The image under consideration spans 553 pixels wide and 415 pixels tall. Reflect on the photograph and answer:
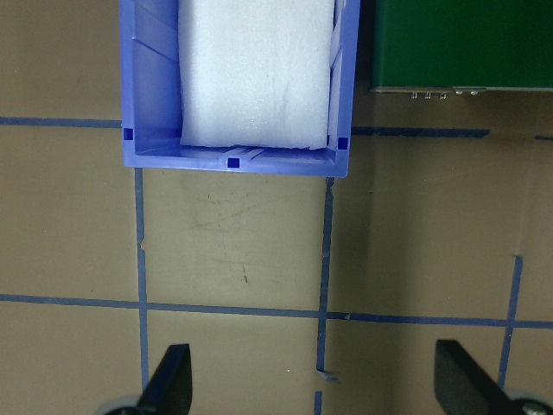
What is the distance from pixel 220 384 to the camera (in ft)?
1.81

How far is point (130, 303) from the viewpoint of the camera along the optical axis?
536mm

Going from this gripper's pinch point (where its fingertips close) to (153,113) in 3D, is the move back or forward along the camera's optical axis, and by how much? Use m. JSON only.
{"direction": "forward", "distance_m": 0.230}

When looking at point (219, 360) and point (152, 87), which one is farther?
point (219, 360)

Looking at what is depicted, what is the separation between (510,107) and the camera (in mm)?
464

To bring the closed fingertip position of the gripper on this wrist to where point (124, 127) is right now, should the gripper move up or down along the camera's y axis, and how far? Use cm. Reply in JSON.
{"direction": "up", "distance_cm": 12.9}

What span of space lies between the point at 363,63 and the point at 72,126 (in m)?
0.36

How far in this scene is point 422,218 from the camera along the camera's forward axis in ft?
1.62

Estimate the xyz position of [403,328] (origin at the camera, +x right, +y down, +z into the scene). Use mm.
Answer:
(162, 156, 522)

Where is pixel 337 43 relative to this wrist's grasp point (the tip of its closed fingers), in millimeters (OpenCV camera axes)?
(43, -213, 218)

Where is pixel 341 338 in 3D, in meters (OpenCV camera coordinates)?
(0.083, 0.171, 0.529)

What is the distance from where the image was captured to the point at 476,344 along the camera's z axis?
521 mm

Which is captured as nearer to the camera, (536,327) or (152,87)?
(152,87)

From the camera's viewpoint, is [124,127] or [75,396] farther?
[75,396]

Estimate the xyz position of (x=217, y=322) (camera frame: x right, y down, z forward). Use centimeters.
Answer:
(-8.2, 15.1, 53.4)

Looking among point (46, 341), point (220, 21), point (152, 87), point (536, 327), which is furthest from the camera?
point (46, 341)

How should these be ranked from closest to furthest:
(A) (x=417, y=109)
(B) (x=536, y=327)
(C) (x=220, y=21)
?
1. (C) (x=220, y=21)
2. (A) (x=417, y=109)
3. (B) (x=536, y=327)

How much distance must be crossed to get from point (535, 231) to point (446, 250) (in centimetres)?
10.9

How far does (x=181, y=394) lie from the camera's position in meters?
0.13

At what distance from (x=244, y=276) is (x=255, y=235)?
5.7 centimetres

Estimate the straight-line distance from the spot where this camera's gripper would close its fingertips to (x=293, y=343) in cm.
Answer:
39.3

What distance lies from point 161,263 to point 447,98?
40.6cm

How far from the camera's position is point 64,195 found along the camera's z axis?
512mm

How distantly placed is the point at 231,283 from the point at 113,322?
173 mm

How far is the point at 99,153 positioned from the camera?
50.0 centimetres

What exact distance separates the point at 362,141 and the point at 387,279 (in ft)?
0.58

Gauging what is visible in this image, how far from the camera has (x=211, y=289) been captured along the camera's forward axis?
526 millimetres
